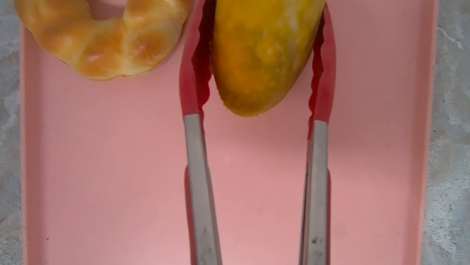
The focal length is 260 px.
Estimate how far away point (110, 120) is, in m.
0.18
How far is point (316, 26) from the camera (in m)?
0.12
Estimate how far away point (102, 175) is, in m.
0.18
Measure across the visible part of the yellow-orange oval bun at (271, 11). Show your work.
True span: about 4.5 cm
Opposite edges: (217, 4), (319, 19)
Span in the image = sqrt((319 - 217)^2 + (19 - 4)^2) = 103 px
